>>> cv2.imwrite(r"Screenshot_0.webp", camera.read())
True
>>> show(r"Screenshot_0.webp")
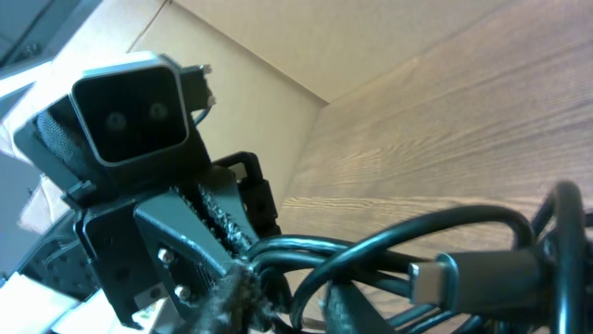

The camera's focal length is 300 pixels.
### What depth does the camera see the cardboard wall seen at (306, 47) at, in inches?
34.4

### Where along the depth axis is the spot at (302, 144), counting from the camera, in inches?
44.3

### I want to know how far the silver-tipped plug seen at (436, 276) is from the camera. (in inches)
2.8

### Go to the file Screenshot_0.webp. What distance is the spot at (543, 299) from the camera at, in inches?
2.8

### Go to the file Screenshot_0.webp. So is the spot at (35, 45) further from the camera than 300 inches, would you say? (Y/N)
N

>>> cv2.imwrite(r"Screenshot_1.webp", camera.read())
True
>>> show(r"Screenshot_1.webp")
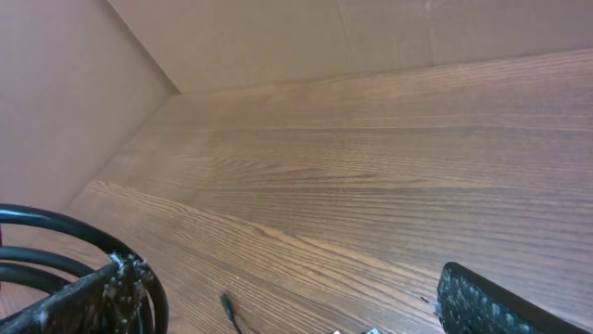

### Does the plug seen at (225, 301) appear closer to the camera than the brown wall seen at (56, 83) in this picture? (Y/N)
Y

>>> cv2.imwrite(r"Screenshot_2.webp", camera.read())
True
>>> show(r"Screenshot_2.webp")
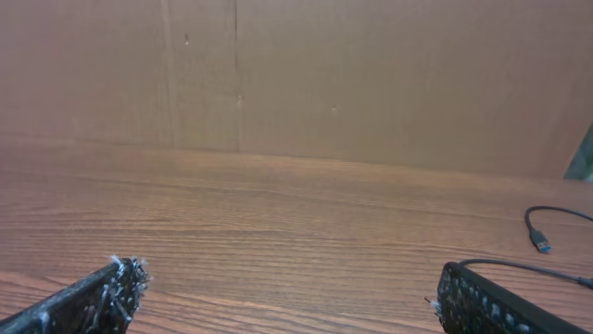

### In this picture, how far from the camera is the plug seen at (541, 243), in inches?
15.6

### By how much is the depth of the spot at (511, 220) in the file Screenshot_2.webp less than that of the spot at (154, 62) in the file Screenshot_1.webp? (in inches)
22.2

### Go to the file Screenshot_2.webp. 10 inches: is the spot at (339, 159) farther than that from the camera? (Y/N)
Y

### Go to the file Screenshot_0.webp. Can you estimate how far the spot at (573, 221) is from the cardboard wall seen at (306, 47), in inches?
34.6

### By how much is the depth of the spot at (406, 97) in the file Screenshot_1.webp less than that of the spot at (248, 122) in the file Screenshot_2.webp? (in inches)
4.2

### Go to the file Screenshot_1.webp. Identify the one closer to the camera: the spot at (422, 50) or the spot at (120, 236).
spot at (422, 50)

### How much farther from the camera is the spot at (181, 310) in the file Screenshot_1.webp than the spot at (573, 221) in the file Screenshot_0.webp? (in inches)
13.9

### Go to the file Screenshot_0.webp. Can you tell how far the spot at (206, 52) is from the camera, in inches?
40.8

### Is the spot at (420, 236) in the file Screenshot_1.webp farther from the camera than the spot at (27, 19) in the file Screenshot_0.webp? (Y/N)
N

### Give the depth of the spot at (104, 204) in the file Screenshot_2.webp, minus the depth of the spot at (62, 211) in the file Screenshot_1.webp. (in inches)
-15.2

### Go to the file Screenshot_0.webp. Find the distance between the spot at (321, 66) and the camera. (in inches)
36.6

